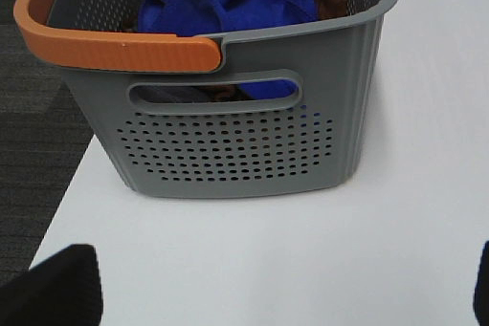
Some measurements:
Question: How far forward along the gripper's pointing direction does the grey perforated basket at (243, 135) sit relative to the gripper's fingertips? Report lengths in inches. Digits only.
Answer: 9.8

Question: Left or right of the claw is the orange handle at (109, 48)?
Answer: left

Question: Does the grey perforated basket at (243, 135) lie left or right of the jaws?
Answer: left

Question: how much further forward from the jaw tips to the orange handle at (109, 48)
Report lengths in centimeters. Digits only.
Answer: 20.1

